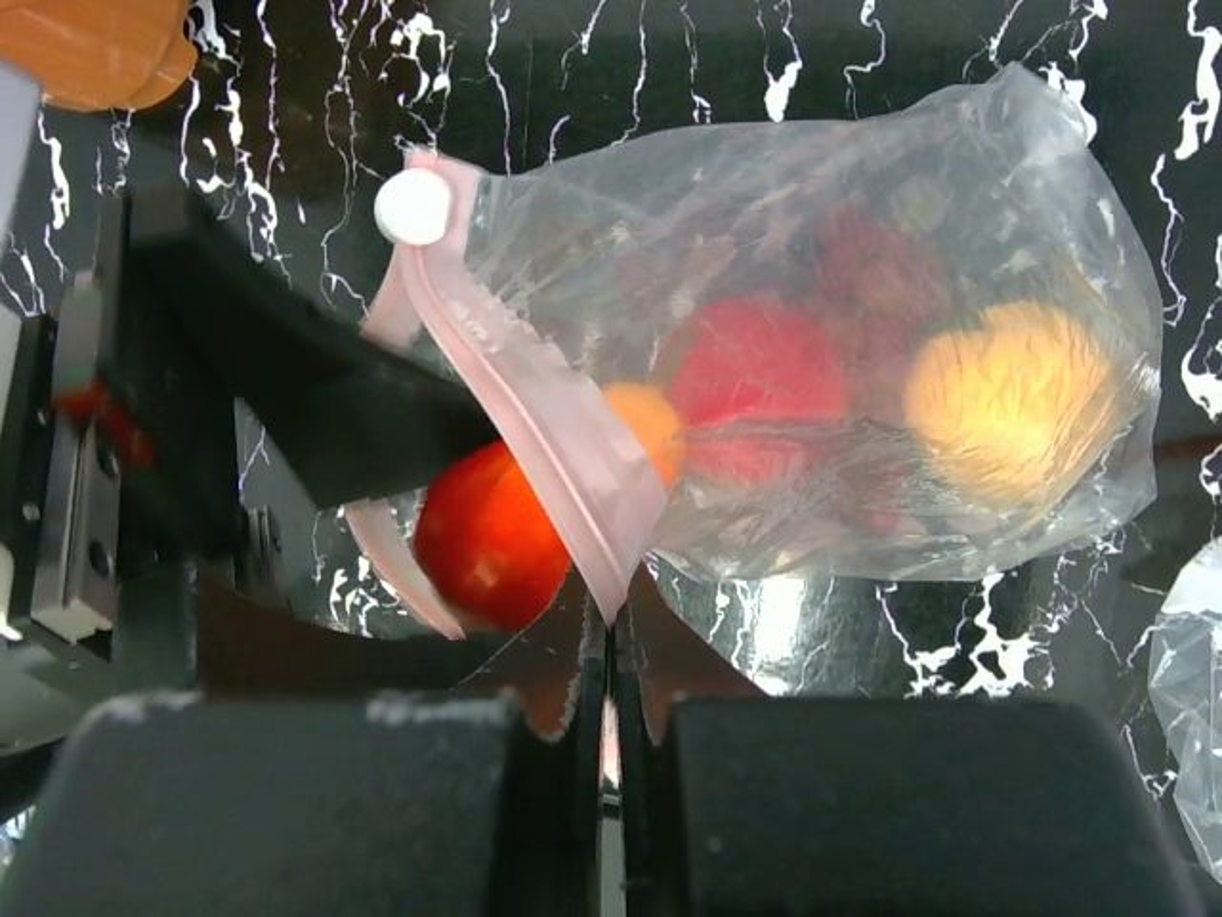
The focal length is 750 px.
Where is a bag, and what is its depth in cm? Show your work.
Position in the image: (892, 316)
Endpoints: (735, 125), (798, 565)
Size in the image = √((798 - 735)² + (565 - 125)²) = 444 px
Actual size ≈ 21.9 cm
Distance from the camera = focal length · actual size / size in the image = 750 · 21.9 / 444 = 37.0 cm
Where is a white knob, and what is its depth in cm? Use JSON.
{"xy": [413, 201], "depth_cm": 16.8}
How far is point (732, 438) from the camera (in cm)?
34.3
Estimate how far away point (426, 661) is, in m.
0.141
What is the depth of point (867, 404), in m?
0.344
